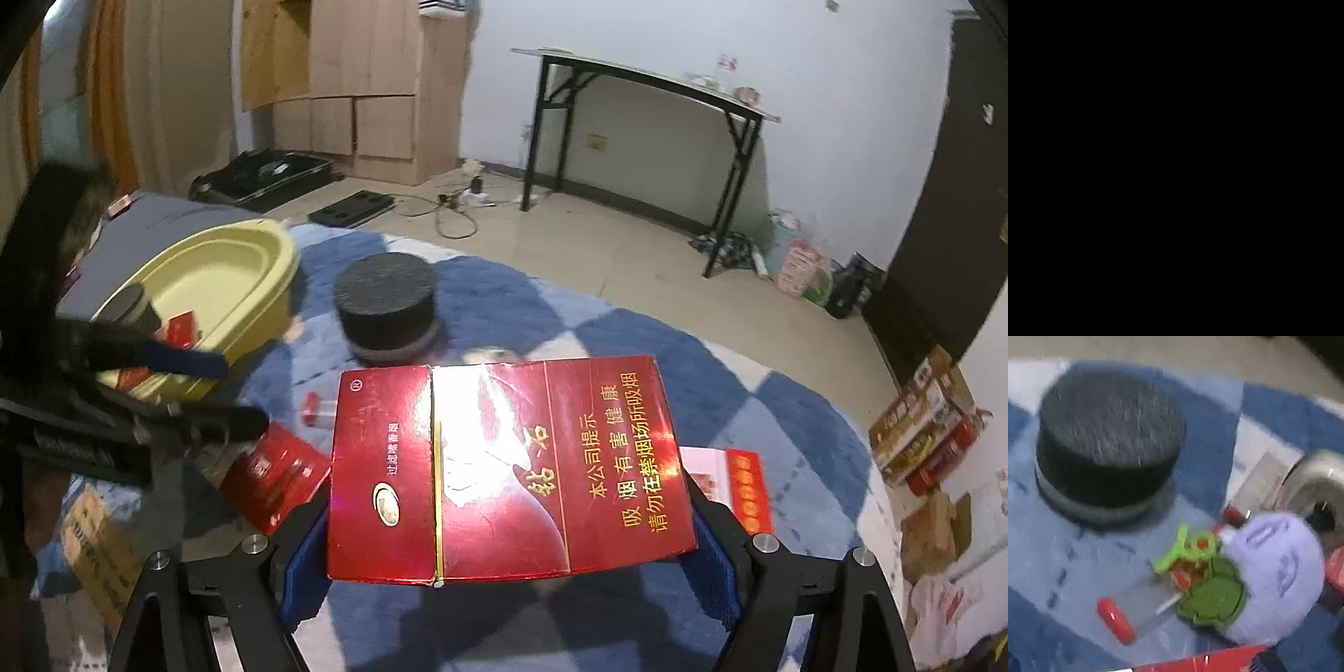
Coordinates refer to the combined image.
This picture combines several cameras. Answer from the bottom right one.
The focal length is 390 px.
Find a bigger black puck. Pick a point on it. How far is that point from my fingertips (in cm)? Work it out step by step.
Where the fingertips would meet: pixel (1130, 657), depth: about 13.1 cm
Bigger black puck: pixel (1108, 452), depth: about 14.9 cm
Forward = object depth - fingertip depth = 14.9 - 13.1 = 1.8 cm
Right of the fingertips: about -0.8 cm
Down from the fingertips: about -7.5 cm
Straight-line distance = sqrt(forward^2 + right^2 + down^2) = sqrt(1.8^2 + (-0.8)^2 + (-7.5)^2) = 7.8 cm
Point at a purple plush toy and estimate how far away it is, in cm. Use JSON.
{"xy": [1269, 578], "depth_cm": 15.5}
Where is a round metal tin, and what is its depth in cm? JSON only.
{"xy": [1326, 484], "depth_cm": 15.8}
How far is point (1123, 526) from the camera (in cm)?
19.0
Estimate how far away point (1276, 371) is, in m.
1.448
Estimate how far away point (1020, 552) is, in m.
0.171
